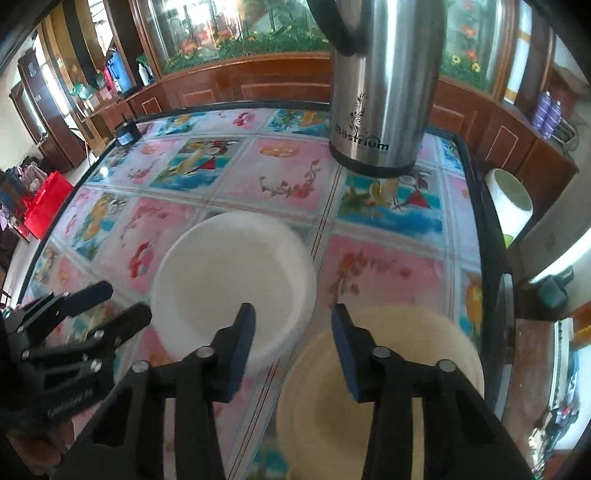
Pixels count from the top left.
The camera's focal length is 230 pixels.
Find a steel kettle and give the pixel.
(x=384, y=92)
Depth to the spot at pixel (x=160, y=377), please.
6cm from the camera.
